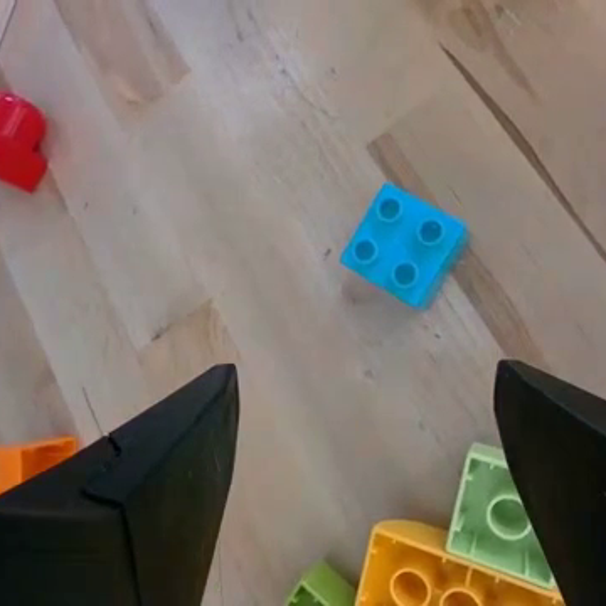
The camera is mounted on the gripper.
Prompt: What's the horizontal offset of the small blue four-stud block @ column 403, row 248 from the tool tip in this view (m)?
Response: right by 0.015 m

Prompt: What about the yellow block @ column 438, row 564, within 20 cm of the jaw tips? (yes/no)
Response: yes

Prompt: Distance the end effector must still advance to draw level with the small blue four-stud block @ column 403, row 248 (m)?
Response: 0.082 m

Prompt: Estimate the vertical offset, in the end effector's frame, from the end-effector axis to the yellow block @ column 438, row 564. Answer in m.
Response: down by 0.083 m

